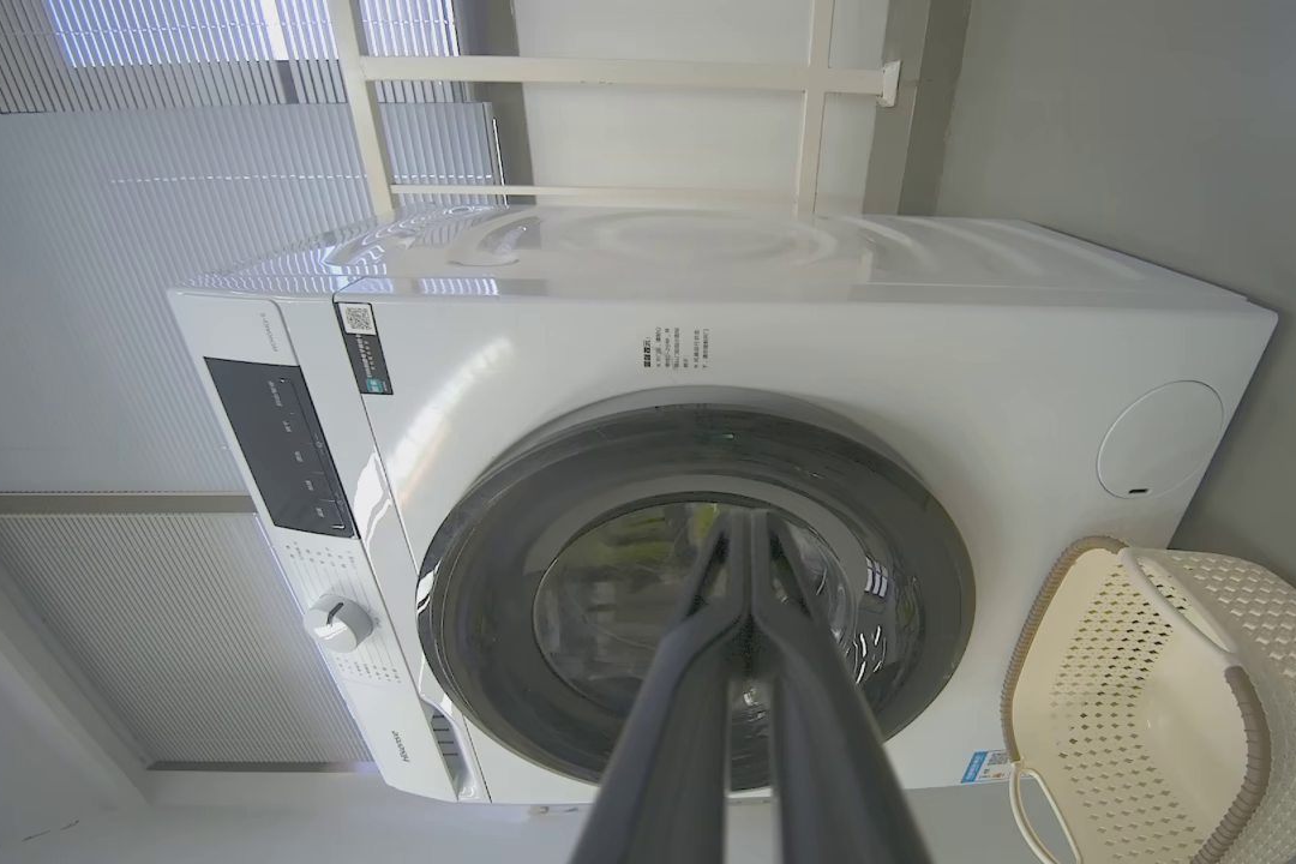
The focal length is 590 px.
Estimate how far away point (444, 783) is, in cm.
62.3
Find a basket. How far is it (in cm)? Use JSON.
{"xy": [1204, 721], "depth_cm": 51.5}
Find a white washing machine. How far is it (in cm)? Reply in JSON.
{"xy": [521, 382], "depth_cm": 40.4}
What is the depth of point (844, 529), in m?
0.451
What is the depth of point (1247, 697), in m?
0.318
